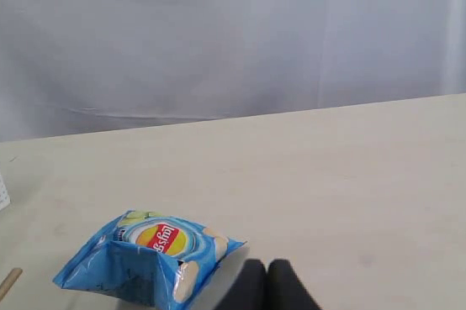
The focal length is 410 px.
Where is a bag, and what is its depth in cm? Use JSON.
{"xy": [148, 261], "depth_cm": 30.4}
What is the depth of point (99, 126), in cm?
97.8
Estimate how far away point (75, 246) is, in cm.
43.2
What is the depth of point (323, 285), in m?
0.351
